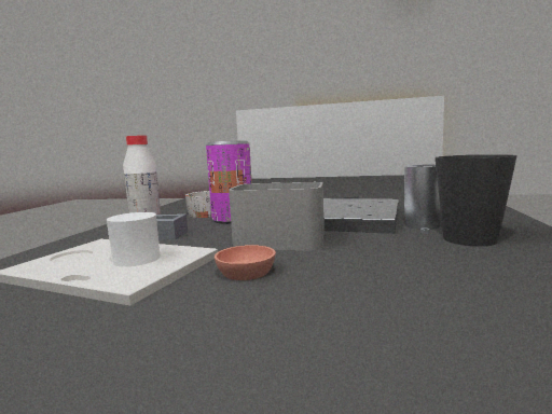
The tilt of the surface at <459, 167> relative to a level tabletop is 83 deg.
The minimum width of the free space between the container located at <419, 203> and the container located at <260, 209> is 114 mm.
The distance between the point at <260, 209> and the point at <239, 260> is 65 mm.
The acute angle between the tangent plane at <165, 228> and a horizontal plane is 90 deg.
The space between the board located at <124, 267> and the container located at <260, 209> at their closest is 29 mm.
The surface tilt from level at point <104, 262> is 0 deg.
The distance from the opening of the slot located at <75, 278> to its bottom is 5 mm.
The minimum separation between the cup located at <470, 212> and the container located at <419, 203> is 14 mm.
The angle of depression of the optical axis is 10 deg.
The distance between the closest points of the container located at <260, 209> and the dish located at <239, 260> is 41 mm.
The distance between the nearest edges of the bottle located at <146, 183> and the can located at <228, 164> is 81 mm.
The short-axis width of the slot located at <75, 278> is 15 mm.
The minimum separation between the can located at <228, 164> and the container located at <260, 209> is 76 mm.
